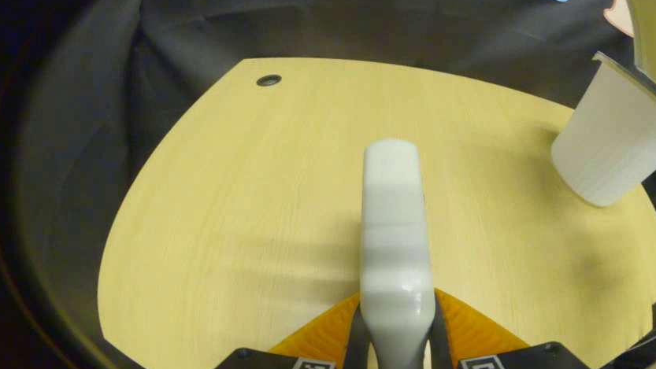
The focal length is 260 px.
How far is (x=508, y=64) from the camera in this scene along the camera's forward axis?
1.800ft

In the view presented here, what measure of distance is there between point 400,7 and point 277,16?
35.7cm

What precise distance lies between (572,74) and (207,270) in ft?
3.746

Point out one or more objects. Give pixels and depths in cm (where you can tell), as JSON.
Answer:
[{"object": "white ribbed plastic garbage bin", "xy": [620, 134]}, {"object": "pale wooden desktop", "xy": [246, 193], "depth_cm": 38.7}, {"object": "white plastic broom handle", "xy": [395, 225], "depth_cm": 13.4}]

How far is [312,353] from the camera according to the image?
0.086 metres

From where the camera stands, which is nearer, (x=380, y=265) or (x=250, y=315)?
(x=380, y=265)

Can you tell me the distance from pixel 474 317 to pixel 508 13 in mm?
808

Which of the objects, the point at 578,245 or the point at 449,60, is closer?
the point at 578,245

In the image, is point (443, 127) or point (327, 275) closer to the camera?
point (327, 275)

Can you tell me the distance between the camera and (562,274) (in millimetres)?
240

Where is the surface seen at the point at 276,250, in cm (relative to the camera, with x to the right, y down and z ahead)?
(-7.3, 9.8, 32.3)

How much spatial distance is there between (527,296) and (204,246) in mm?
469

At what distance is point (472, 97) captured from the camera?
0.557 m

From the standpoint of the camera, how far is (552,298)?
0.221 metres

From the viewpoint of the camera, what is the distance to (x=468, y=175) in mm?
385

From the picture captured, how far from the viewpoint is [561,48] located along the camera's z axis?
41.4 centimetres

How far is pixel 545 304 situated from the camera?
0.218m

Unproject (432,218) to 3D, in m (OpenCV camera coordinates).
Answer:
(0.150, 0.057, 0.339)
